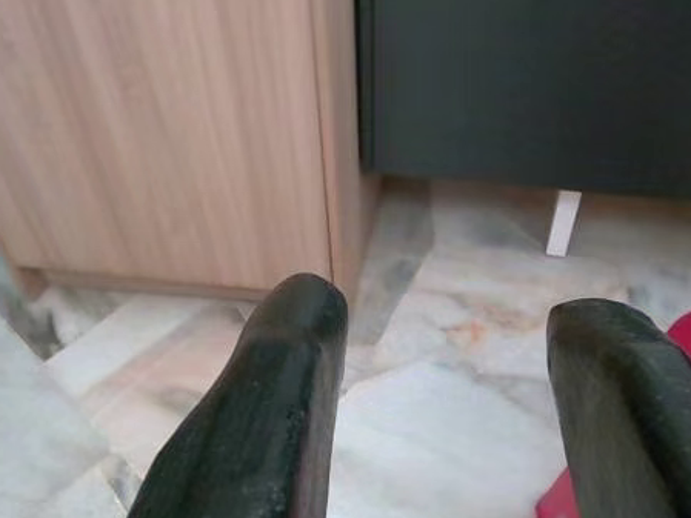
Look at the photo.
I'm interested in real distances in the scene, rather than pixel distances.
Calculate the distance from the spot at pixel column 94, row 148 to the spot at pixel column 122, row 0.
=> 8.9 inches
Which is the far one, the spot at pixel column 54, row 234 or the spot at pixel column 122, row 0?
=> the spot at pixel column 54, row 234
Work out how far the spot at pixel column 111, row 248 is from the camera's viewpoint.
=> 40.1 inches
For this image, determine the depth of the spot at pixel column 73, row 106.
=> 33.5 inches
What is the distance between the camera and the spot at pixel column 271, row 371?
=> 2.8 inches
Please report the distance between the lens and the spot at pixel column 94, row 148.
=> 35.1 inches
